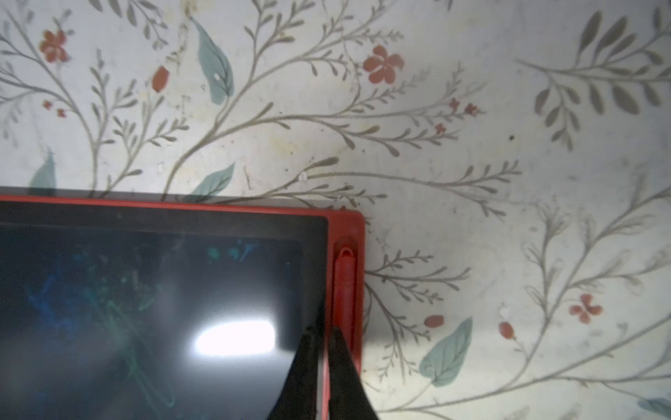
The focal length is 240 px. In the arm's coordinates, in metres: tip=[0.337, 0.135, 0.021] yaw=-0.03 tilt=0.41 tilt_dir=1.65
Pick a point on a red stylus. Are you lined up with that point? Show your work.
Red stylus: at (344, 280)
Going straight down, the gripper lands at: (327, 326)
Gap right in the picture ≈ 0.006 m
Gap up in the picture ≈ 0.021 m
Picture right, in the arm's axes = (cos(yaw), sin(yaw)) = (cos(-0.03), sin(-0.03)) = (1.000, -0.030)
Picture up, in the arm's axes = (-sin(yaw), cos(yaw)) = (0.030, 1.000)
Move = gap right · picture right + gap up · picture up = 0.006 · (1.000, -0.030) + 0.021 · (0.030, 1.000) = (0.007, 0.021) m
New position = tip + move = (0.337, 0.135) + (0.007, 0.021) = (0.344, 0.156) m
Distance to move = √(0.007² + 0.021²) = 0.022 m
Lined up (within 0.02 m)? 0.022 ≥ 0.02, so no
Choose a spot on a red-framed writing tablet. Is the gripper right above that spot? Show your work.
Red-framed writing tablet: at (181, 208)
Going straight down, the gripper lands at: (327, 326)
Gap right in the picture ≈ -0.063 m
Gap up in the picture ≈ 0.049 m
Picture right, in the arm's axes = (cos(yaw), sin(yaw)) = (cos(-0.03), sin(-0.03)) = (1.000, -0.030)
Picture up, in the arm's axes = (-sin(yaw), cos(yaw)) = (0.030, 1.000)
Move = gap right · picture right + gap up · picture up = -0.063 · (1.000, -0.030) + 0.049 · (0.030, 1.000) = (-0.062, 0.051) m
New position = tip + move = (0.337, 0.135) + (-0.062, 0.051) = (0.275, 0.186) m
Distance to move = √((-0.062)² + 0.051²) = 0.080 m
Lined up (within 0.02 m)? 0.080 ≥ 0.02, so no
